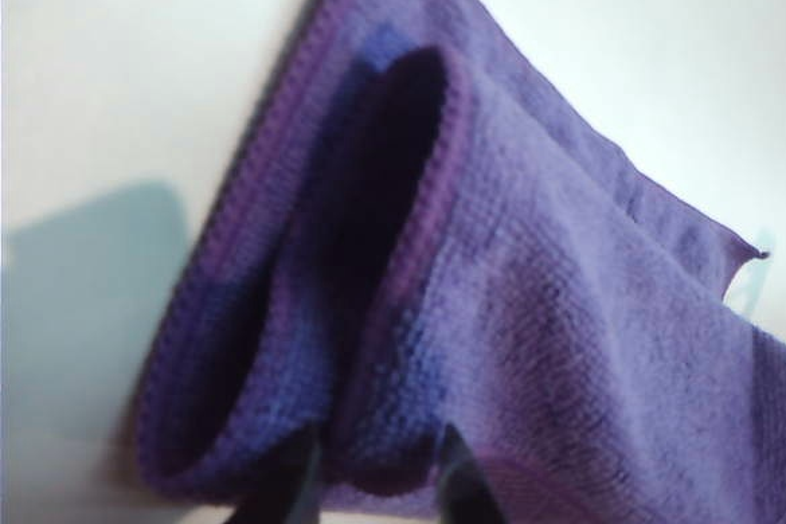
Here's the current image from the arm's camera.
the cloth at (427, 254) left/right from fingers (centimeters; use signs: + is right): 0.7
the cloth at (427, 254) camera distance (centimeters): 10.1
